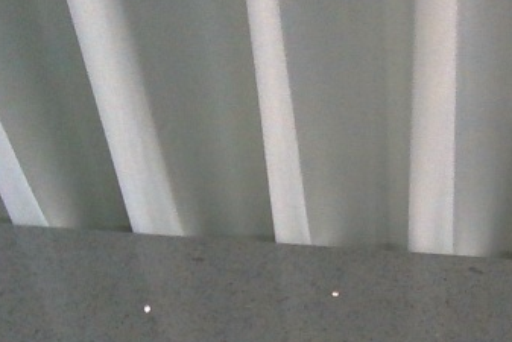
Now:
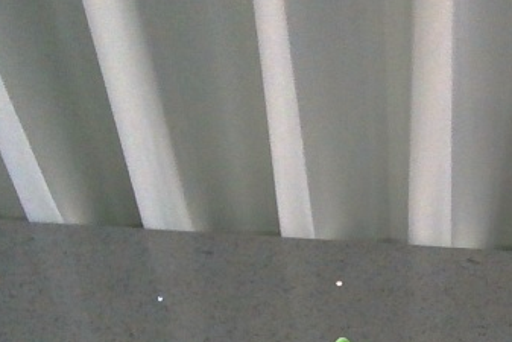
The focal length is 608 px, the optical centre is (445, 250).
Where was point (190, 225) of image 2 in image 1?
[181, 230]
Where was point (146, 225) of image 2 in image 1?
[135, 229]
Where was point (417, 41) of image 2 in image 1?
[418, 40]
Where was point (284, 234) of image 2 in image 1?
[279, 240]
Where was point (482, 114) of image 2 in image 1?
[487, 117]
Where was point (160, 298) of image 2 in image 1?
[147, 309]
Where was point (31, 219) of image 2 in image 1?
[14, 222]
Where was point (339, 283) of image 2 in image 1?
[335, 293]
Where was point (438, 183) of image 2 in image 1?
[440, 188]
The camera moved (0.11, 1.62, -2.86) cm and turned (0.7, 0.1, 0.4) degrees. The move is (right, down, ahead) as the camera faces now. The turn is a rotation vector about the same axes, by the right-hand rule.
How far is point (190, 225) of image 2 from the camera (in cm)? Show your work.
In image 1: (181, 230)
Lens distortion: small
With the camera's turn undone = (181, 230) rotated by (-0.7, -0.1, -0.4) degrees = (180, 239)
Shift in y = 239 - 225 = 14 px
Pixels from centre = 239 - 250 = -11 px
Depth = (focal length * move down - pixels from centre * move ahead) / shift = (608 * 1.62 - (-11) * (-2.86)) / 14 = (984.96 - 31.46) / 14 = 953.5 / 14 = 68.1 cm
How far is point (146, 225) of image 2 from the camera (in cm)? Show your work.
In image 1: (135, 229)
Lens distortion: small
With the camera's turn undone = (135, 229) rotated by (-0.7, -0.1, -0.4) degrees = (134, 239)
Shift in y = 239 - 225 = 14 px
Pixels from centre = 239 - 250 = -11 px
Depth = (focal length * move down - pixels from centre * move ahead) / shift = (608 * 1.62 - (-11) * (-2.86)) / 14 = (984.96 - 31.46) / 14 = 953.5 / 14 = 68.1 cm
